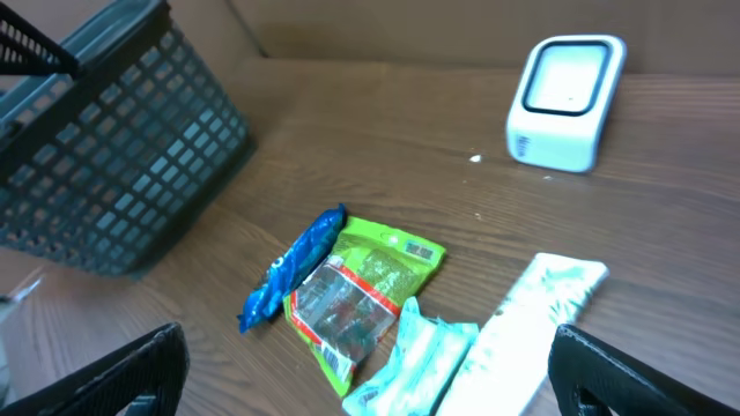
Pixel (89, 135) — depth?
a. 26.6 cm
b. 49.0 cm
b
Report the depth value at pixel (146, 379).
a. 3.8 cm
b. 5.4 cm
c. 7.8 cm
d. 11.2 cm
c
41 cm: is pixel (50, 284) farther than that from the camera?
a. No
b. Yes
b
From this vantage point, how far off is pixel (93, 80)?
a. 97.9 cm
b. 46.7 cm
b
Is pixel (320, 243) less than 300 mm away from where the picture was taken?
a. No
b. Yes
a
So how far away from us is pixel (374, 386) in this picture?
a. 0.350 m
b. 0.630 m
a
